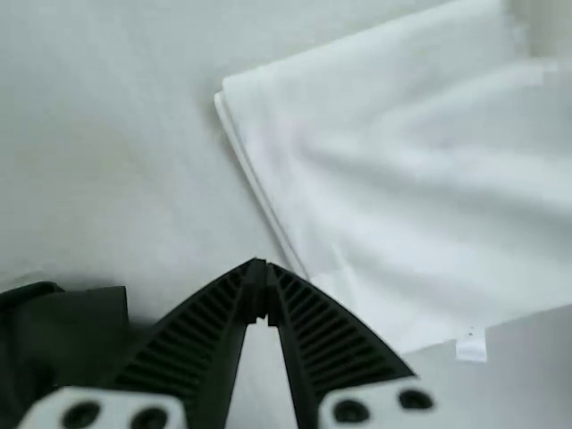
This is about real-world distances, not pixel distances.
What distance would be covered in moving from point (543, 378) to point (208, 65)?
225 millimetres

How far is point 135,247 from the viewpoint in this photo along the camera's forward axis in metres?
0.18

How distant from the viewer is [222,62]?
0.15 m

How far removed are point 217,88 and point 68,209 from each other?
0.282 feet

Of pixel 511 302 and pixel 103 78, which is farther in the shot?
pixel 511 302

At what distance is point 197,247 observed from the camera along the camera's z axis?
7.27 inches

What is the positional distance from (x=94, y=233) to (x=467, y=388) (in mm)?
203

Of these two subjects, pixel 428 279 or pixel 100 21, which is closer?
pixel 100 21

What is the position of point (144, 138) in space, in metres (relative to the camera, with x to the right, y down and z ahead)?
(-0.058, -0.031, 0.166)

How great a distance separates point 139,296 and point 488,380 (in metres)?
0.18

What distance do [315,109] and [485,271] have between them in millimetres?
109

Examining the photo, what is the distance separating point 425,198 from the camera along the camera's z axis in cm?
17.4

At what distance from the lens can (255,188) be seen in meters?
0.17

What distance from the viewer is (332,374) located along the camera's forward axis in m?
0.08

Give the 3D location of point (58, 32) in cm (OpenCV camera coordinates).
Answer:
(-8.5, -6.8, 15.1)

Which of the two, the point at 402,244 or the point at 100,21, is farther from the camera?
the point at 402,244

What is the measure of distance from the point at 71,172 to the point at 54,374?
0.283 ft

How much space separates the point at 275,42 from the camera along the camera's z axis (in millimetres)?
151

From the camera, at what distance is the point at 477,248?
182mm

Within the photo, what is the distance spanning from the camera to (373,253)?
7.25 inches

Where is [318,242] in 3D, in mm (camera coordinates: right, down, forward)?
(15, 13, 183)
